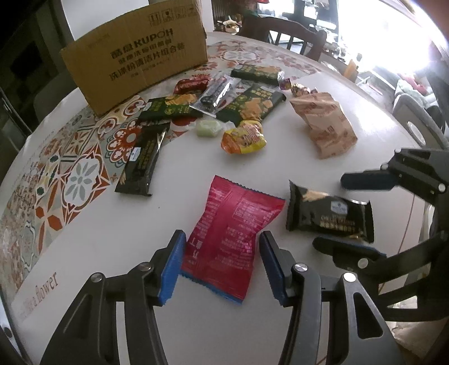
Query: If the long black bar were stacked directly on top of the black packet at x=328, y=213, which way would the long black bar have to shift sideways in the image: left or right?
Result: right
Query: Quick one: tapping the long black bar to move it farther from the pink snack packet at x=233, y=222. left or right side, as seen in the image?
Result: right
Query: Is it untrue that the black packet at x=328, y=213 is not right of the pink snack packet at x=233, y=222?
Result: yes
